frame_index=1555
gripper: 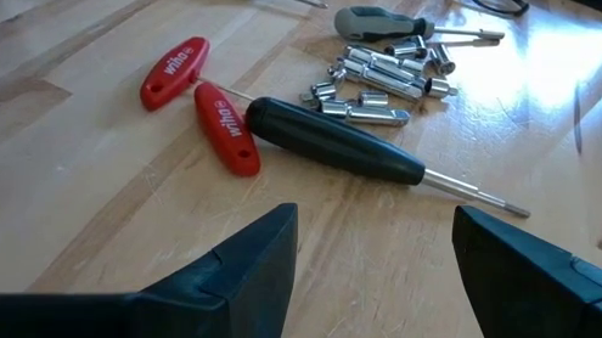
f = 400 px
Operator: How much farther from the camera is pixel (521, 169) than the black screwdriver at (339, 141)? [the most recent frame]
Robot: About 45 mm
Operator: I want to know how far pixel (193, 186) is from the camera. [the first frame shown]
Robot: About 235 mm
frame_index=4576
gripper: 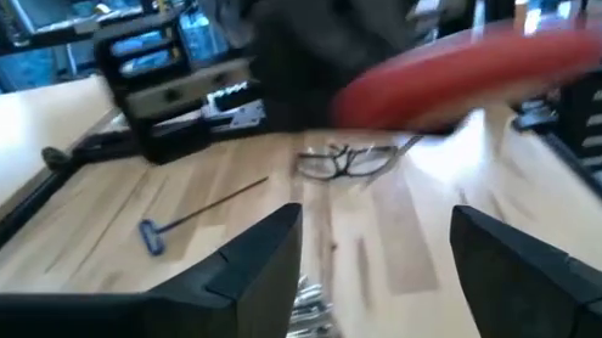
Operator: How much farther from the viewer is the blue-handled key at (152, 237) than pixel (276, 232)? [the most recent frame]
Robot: About 409 mm
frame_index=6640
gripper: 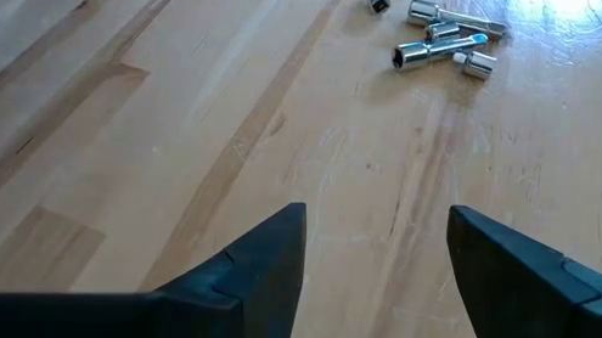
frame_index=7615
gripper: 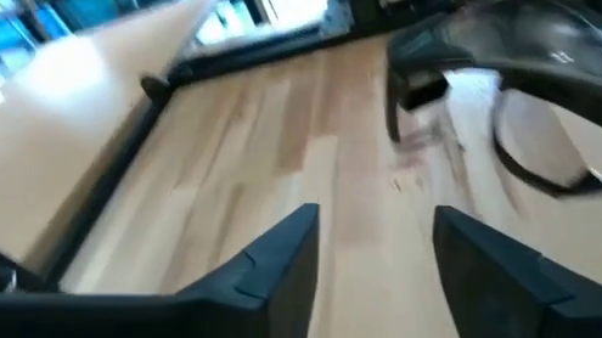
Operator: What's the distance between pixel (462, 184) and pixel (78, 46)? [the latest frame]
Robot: About 1345 mm
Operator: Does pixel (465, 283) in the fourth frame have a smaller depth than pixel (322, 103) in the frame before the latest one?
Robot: Yes
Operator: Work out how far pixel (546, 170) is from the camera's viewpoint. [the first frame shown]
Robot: About 295 mm
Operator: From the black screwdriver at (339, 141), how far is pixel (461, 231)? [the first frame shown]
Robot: About 154 mm
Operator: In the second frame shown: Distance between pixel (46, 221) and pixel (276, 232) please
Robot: About 622 mm
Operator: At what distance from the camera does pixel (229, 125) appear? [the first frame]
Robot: About 247 mm
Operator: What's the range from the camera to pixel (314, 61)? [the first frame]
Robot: About 333 mm
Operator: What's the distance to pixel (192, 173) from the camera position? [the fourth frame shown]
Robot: About 521 mm
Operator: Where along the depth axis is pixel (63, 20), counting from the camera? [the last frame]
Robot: About 2702 mm
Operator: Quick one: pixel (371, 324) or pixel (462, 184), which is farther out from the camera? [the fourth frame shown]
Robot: Pixel (462, 184)
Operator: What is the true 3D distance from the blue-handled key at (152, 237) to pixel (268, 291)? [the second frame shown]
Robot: About 457 mm
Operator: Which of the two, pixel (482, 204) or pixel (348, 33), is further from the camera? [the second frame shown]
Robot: Pixel (482, 204)
